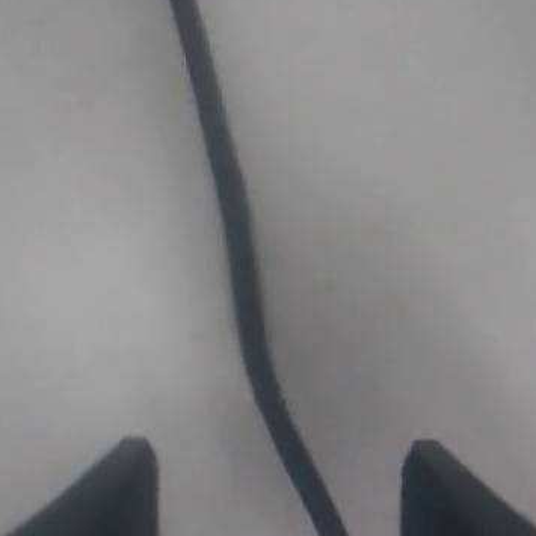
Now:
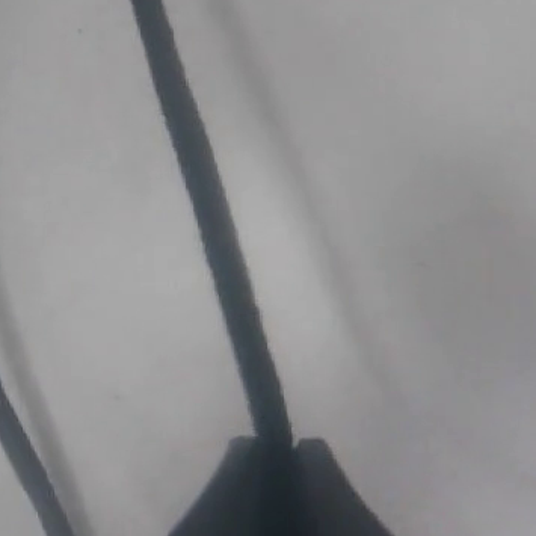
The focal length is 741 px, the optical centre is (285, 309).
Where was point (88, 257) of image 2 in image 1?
out of view
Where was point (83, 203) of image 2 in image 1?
out of view
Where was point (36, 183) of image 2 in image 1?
out of view
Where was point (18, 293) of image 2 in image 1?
out of view
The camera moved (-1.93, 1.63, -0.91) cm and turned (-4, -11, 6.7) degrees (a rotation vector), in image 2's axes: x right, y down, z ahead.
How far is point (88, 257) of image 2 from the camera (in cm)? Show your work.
Match in image 1: out of view, so can't triangulate
Depth by eye ≈ 22.0 cm
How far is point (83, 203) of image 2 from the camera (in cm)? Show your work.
Match in image 1: out of view, so can't triangulate
Depth by eye ≈ 22.1 cm
